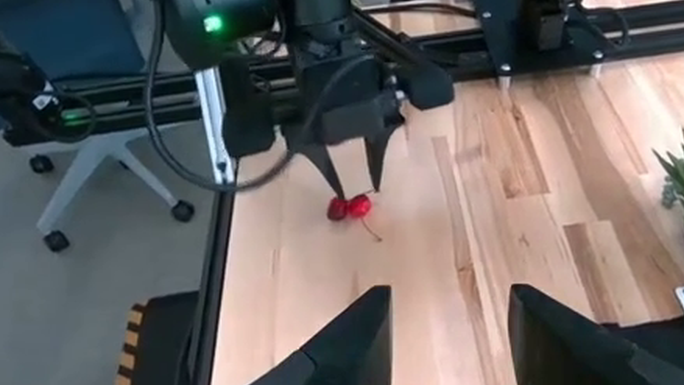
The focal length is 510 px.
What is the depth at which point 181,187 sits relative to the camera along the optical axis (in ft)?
5.795

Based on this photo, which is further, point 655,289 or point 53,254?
point 53,254

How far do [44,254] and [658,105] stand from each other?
5.730 ft

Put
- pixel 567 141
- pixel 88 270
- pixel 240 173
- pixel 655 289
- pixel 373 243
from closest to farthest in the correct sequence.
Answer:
pixel 655 289, pixel 373 243, pixel 567 141, pixel 240 173, pixel 88 270

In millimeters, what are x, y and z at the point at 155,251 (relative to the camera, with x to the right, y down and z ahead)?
(-561, 183, 1616)

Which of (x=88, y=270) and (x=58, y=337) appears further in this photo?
(x=88, y=270)

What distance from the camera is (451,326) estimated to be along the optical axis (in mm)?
403

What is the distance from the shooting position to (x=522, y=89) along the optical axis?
566 mm

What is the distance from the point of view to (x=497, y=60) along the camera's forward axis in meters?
0.570

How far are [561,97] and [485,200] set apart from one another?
6.80 inches

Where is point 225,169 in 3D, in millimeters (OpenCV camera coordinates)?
(-121, -24, 559)

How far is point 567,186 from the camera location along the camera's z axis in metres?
0.469

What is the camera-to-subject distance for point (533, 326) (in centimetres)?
8.3

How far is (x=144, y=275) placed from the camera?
156.7 cm

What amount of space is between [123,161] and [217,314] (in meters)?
1.434

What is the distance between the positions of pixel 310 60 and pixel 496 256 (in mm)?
230

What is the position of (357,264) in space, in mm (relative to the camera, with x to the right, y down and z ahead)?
(16, 65, 460)

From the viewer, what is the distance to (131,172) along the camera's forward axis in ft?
6.093

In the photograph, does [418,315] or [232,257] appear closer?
[418,315]

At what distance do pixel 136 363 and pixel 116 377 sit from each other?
0.236 ft

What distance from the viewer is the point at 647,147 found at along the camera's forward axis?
0.480 meters

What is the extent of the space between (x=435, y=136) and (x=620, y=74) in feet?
0.766

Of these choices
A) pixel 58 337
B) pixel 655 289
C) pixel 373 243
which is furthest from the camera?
pixel 58 337
